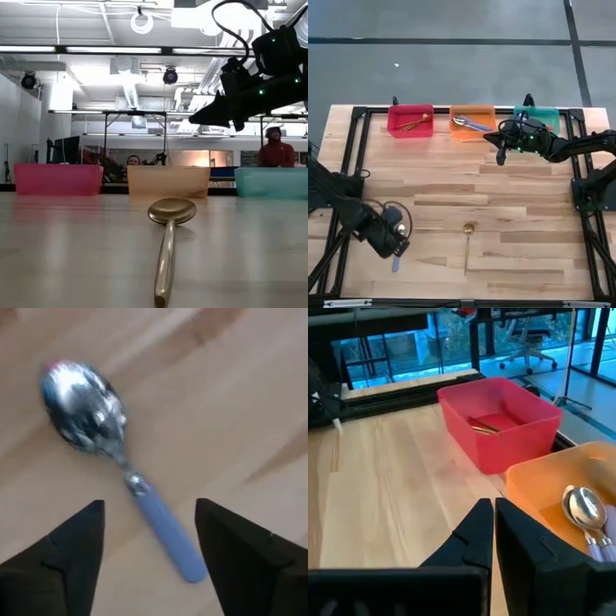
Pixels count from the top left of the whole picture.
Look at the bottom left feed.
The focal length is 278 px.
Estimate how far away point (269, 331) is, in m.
0.155
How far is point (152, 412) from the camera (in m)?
0.154
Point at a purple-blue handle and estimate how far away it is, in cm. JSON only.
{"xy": [170, 534], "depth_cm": 17.7}
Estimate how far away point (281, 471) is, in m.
0.187
